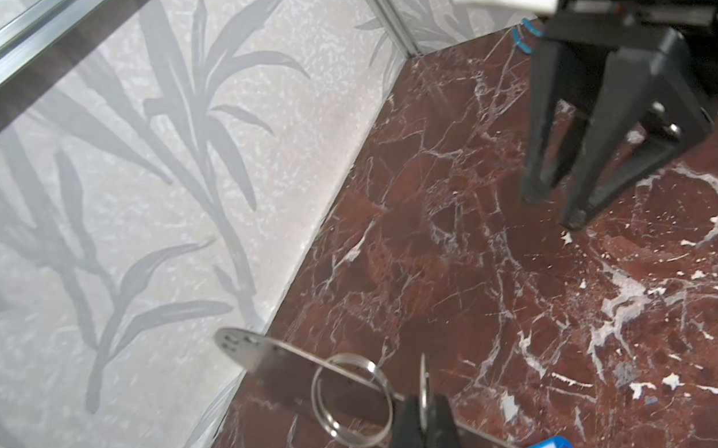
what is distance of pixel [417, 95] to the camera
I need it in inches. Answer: about 27.0 in
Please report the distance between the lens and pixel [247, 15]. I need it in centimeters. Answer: about 61.5 cm
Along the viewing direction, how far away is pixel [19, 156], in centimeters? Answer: about 45.8 cm
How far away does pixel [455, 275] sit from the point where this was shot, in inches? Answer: about 16.7 in
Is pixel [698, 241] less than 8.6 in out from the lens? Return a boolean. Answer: false
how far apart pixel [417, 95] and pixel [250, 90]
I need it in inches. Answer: about 11.0 in
